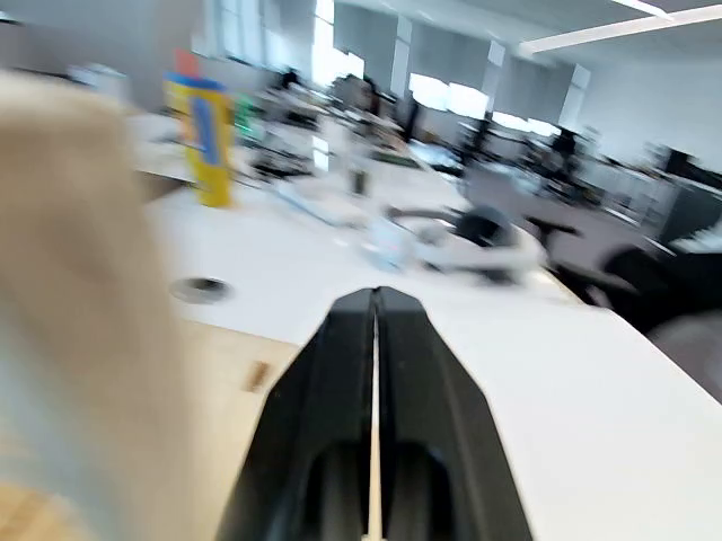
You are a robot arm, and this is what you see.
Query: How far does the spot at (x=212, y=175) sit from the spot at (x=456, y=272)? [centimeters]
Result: 48.4
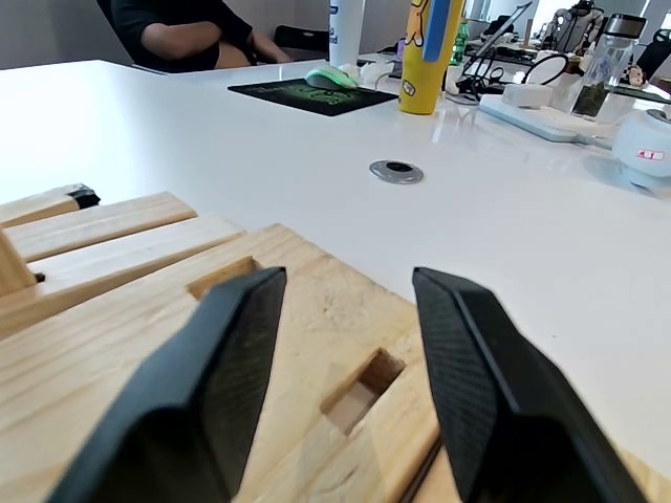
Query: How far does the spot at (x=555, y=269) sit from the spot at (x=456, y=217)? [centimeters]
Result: 8.4
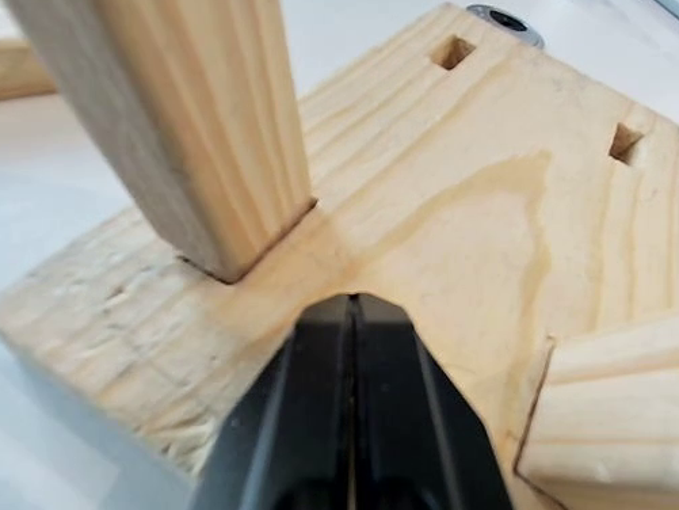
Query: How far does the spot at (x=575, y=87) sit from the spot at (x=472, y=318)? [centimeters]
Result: 14.7
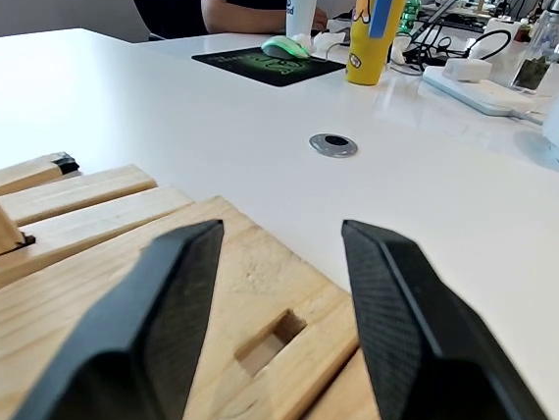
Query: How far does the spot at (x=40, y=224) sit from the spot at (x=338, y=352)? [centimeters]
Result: 19.1
